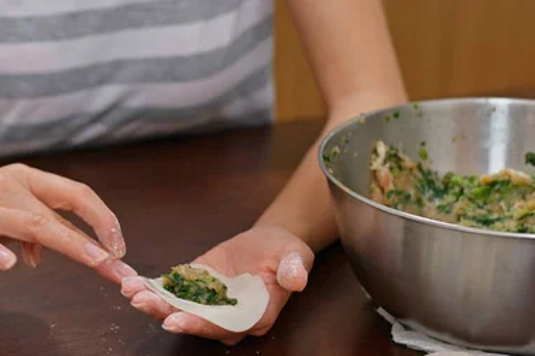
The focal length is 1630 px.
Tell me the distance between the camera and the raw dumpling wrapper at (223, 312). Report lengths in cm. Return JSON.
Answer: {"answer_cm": 111.5}
